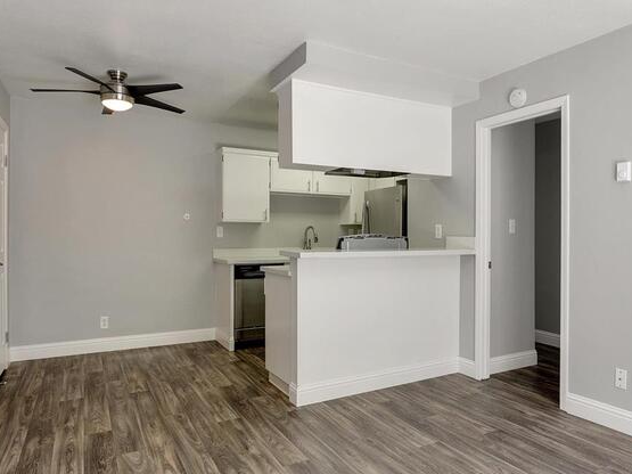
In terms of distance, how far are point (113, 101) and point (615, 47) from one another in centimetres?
346

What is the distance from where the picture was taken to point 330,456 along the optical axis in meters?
2.43

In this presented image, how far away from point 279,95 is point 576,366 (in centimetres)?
286

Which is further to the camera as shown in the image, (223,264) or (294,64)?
(223,264)

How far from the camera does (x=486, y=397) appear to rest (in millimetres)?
3299

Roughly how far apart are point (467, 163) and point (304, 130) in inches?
56.4

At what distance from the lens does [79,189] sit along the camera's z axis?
15.0 ft

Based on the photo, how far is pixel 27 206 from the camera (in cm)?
437

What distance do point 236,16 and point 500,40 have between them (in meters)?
1.67

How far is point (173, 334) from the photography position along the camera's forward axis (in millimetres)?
4968

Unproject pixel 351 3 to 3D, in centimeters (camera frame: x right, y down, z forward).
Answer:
(19, -127, 247)

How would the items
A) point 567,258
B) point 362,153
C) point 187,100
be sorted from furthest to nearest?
point 187,100, point 362,153, point 567,258

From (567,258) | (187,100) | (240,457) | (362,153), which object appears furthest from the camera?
(187,100)

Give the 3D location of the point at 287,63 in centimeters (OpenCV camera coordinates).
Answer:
(-20, -124, 325)

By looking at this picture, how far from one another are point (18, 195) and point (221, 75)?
2.31 metres

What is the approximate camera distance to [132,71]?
141 inches

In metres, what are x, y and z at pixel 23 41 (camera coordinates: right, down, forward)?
(-1.93, -1.29, 3.06)

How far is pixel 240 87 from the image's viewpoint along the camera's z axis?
12.8ft

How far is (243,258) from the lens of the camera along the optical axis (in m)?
5.19

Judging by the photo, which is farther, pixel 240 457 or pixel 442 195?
pixel 442 195

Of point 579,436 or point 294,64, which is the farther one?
point 294,64

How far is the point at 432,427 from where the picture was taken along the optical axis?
2777 millimetres

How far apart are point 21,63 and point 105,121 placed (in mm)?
1231
